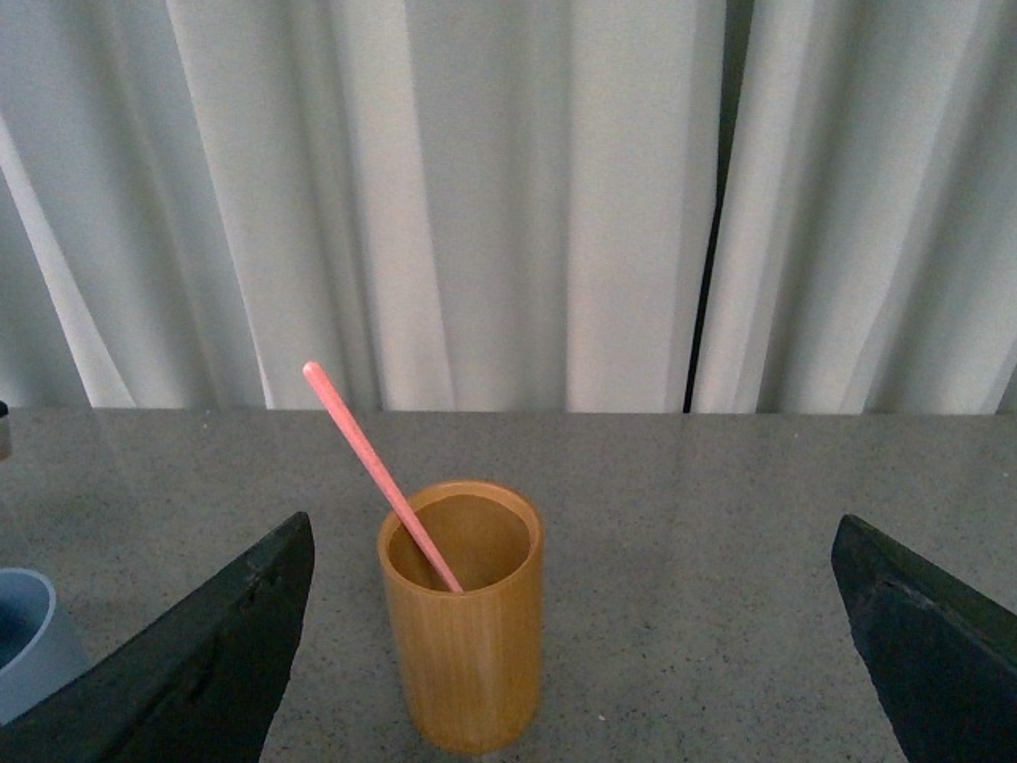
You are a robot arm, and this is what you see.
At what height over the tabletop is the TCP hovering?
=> 0.273m.
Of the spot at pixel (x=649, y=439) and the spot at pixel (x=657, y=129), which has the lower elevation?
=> The spot at pixel (x=649, y=439).
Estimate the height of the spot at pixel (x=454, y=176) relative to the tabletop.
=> 0.236m.
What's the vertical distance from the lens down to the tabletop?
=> 0.342m.
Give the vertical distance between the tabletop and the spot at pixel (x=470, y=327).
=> 0.094m.
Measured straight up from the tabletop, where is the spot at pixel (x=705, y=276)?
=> 0.132m.
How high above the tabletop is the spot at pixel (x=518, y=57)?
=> 0.322m.
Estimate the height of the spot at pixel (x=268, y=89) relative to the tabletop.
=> 0.303m.
